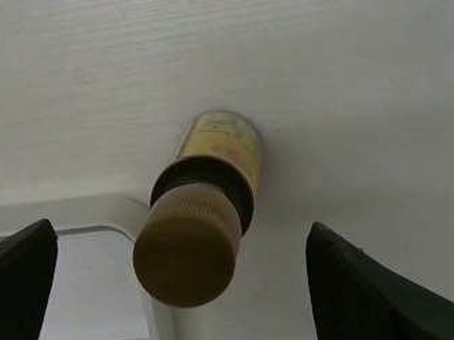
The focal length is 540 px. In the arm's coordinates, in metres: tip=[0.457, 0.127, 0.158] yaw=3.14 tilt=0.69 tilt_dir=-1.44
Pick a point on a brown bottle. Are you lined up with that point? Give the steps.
Brown bottle: at (185, 253)
Spot straight below the gripper: (179, 233)
Error right in the picture ~ 0.002 m
Error up in the picture ~ -0.004 m
Picture right, in the arm's axes = (cos(yaw), sin(yaw)) = (cos(3.14), sin(3.14)) = (-1.000, 0.002)
Picture up, in the arm's axes = (-sin(yaw), cos(yaw)) = (-0.002, -1.000)
Move = error right * picture right + error up * picture up = 0.002 * (-1.000, 0.002) + (-0.004) * (-0.002, -1.000) = (-0.002, 0.004) m
Goal = tip + move = (0.457, 0.127) + (-0.002, 0.004) = (0.455, 0.131) m
Distance to move = sqrt((-0.002)**2 + 0.004**2) = 0.004 m
Lined up (within 0.02 m)? 0.004 < 0.02, so yes
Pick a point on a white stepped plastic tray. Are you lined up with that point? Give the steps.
White stepped plastic tray: at (102, 326)
Spot straight below the gripper: (179, 233)
Error right in the picture ~ -0.069 m
Error up in the picture ~ -0.106 m
Picture right, in the arm's axes = (cos(yaw), sin(yaw)) = (cos(3.14), sin(3.14)) = (-1.000, 0.002)
Picture up, in the arm's axes = (-sin(yaw), cos(yaw)) = (-0.002, -1.000)
Move = error right * picture right + error up * picture up = -0.069 * (-1.000, 0.002) + (-0.106) * (-0.002, -1.000) = (0.069, 0.106) m
Goal = tip + move = (0.457, 0.127) + (0.069, 0.106) = (0.526, 0.233) m
Distance to move = sqrt(0.069**2 + 0.106**2) = 0.126 m
Lined up (within 0.02 m)? 0.126 >= 0.02, so no
